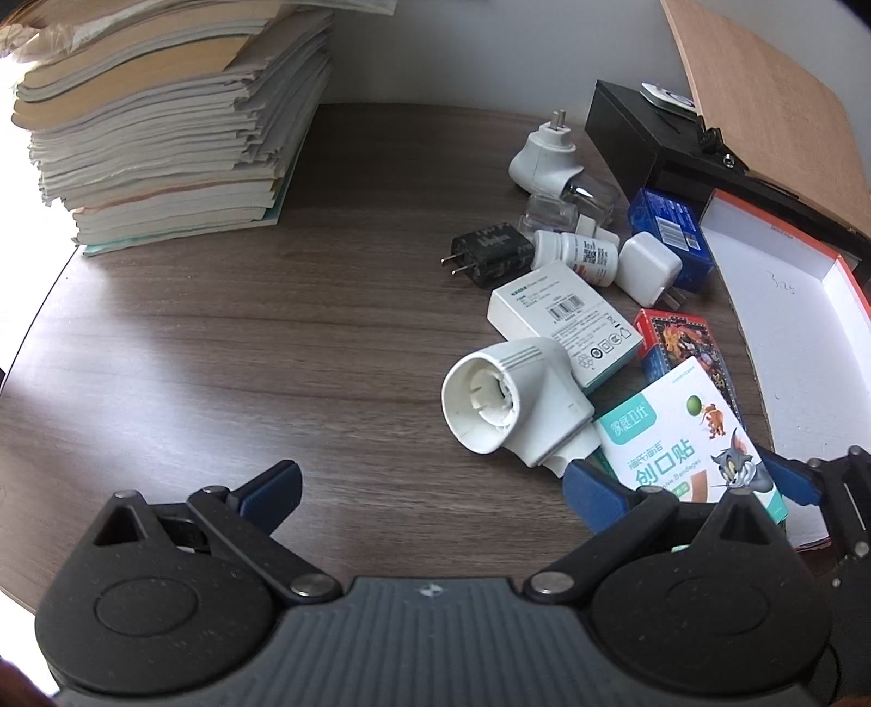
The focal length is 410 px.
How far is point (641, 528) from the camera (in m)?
0.07
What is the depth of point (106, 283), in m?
0.26
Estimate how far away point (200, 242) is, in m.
0.28
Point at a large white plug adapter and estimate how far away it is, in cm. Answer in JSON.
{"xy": [515, 396], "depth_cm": 15.9}
